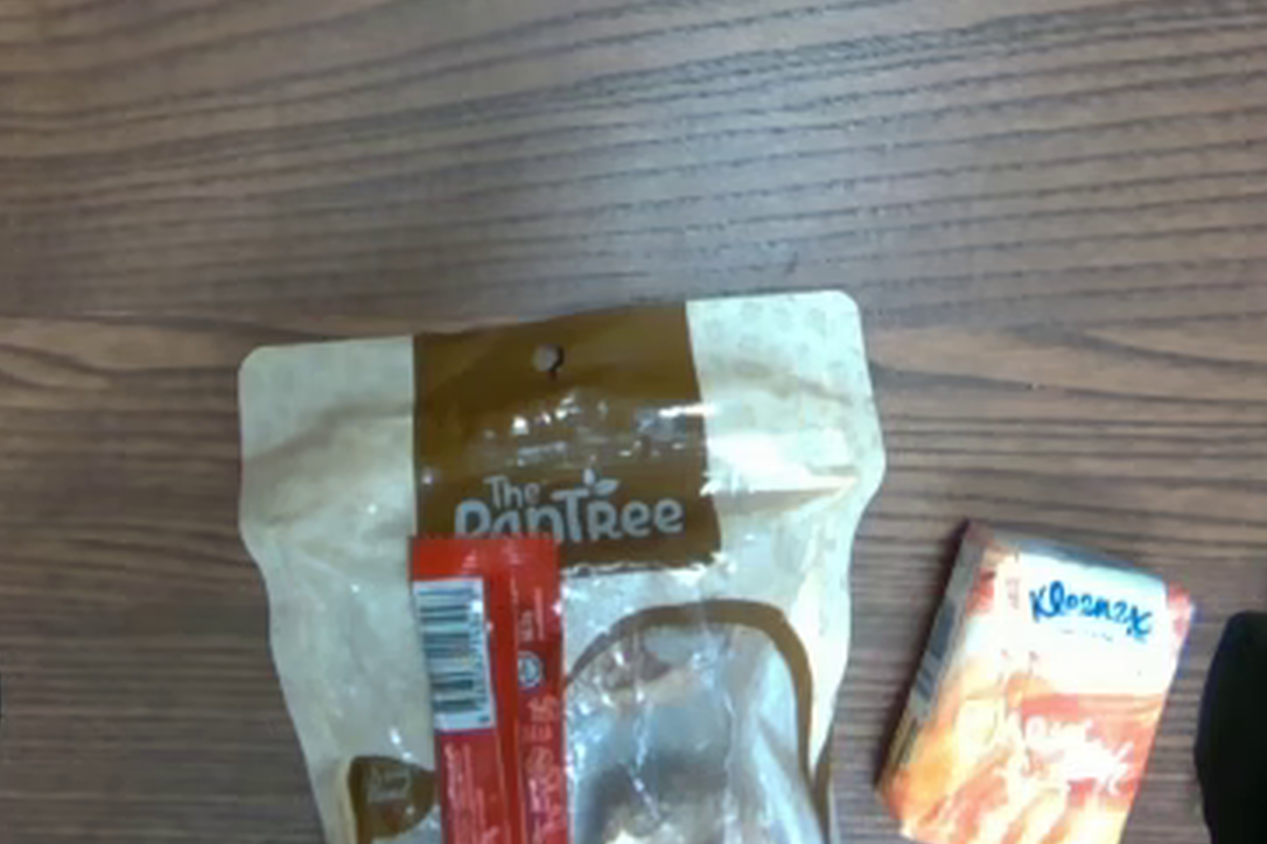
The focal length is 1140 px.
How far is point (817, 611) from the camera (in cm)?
27.8
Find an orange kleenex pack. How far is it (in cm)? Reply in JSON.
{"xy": [1058, 628], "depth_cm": 26.4}
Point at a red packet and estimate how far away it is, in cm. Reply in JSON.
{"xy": [484, 583], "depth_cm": 25.3}
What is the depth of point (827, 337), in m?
0.286
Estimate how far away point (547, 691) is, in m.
0.252
